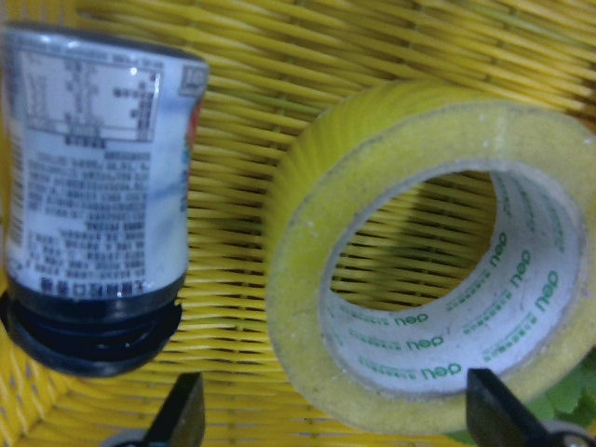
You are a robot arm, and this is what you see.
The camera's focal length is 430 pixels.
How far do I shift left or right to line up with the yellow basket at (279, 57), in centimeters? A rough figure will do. 2 to the left
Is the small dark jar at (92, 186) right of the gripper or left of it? left
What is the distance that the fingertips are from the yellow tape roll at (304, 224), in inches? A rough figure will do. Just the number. 3
